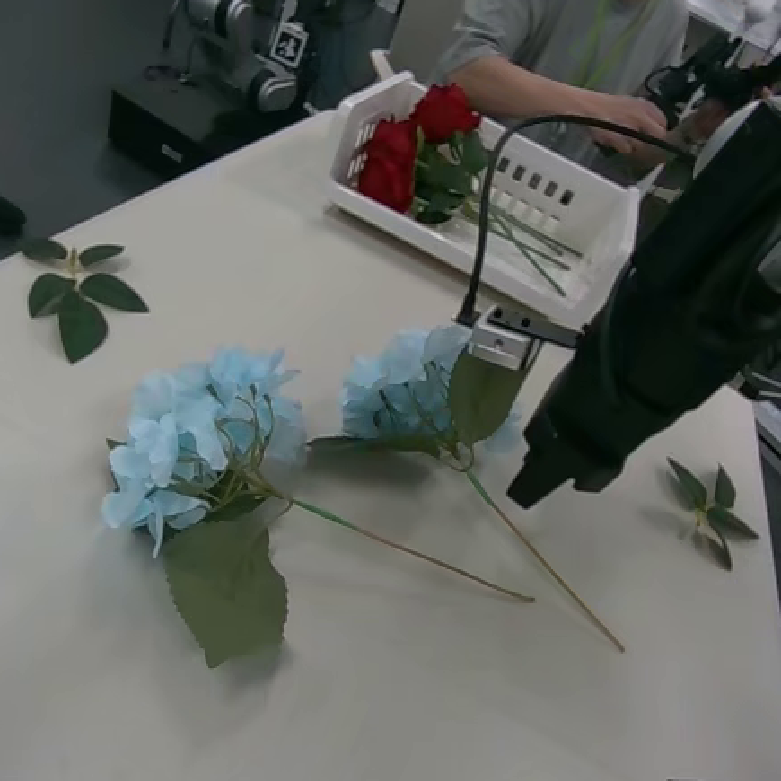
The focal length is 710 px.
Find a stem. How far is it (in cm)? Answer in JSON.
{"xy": [471, 476], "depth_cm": 58.3}
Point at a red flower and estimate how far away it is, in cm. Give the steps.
Pixel: (440, 114)
Edges: (422, 128), (465, 99)
Apparent size = √((465 - 422)² + (128 - 99)²) = 52 px
True size ≈ 6.2 cm
Depth = focal length · true size / apparent size = 710 · 6.2 / 52 = 84.7 cm
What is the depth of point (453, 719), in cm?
42.6
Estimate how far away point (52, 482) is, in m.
0.448
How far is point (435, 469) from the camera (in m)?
0.582
